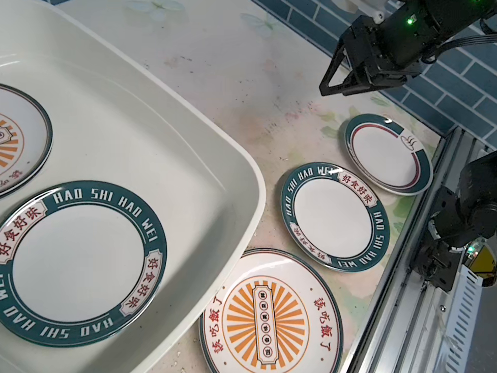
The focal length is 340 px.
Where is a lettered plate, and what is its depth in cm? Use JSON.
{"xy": [334, 216], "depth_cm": 54.1}
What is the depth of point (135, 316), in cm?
35.9
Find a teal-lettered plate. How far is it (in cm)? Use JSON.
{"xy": [77, 252], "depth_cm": 38.5}
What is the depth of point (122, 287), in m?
0.379
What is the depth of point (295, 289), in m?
0.452
